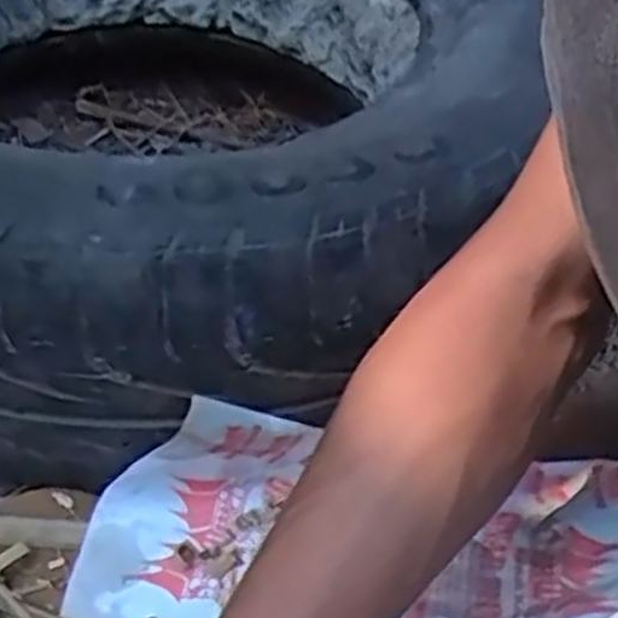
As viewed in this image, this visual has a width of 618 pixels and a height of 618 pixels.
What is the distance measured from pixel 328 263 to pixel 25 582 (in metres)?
0.235

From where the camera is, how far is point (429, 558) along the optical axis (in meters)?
0.352

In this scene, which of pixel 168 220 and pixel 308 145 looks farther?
pixel 308 145

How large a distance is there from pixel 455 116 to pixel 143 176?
0.171 metres

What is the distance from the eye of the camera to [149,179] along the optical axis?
460 mm

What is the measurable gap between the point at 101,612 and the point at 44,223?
0.202 metres

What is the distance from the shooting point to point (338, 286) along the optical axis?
473 mm

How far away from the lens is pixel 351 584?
0.331 metres

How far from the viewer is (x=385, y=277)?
0.483 meters

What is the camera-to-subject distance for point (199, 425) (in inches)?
18.93

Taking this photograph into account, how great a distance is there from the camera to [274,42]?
84.9 cm

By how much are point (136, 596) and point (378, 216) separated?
0.232m

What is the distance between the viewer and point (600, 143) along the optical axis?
194mm

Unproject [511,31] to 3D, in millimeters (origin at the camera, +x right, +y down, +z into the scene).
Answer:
(116, -160, 594)

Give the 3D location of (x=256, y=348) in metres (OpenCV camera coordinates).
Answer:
(-0.026, 0.019, 0.470)

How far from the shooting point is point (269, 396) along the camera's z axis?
49.3 cm

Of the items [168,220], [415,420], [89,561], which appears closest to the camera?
[415,420]

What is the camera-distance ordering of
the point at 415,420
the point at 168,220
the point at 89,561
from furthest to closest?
the point at 89,561 → the point at 168,220 → the point at 415,420

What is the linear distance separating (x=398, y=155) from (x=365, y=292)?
0.070 m

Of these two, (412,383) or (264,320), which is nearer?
(412,383)

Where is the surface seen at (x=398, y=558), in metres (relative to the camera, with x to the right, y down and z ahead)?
(0.032, 0.090, 0.344)

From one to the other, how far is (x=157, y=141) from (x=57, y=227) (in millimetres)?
446
